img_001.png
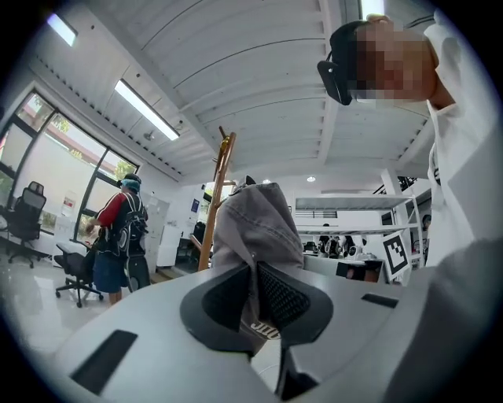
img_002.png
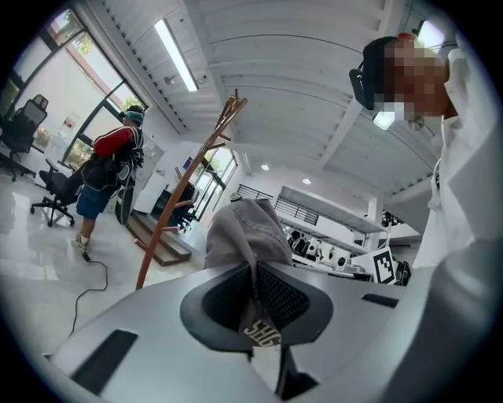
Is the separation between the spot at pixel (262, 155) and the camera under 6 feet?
No

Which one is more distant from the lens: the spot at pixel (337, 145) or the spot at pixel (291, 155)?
The spot at pixel (291, 155)

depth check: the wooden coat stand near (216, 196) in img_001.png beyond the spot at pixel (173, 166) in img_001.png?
No

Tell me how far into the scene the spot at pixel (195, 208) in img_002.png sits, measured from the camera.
~15.7 feet

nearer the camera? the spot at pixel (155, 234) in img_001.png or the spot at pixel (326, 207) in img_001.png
The spot at pixel (326, 207) in img_001.png

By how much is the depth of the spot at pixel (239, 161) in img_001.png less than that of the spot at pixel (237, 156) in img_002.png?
14.6 feet

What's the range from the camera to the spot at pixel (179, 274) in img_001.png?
~7.7 feet

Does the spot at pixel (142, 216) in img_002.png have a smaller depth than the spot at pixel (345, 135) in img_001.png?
No

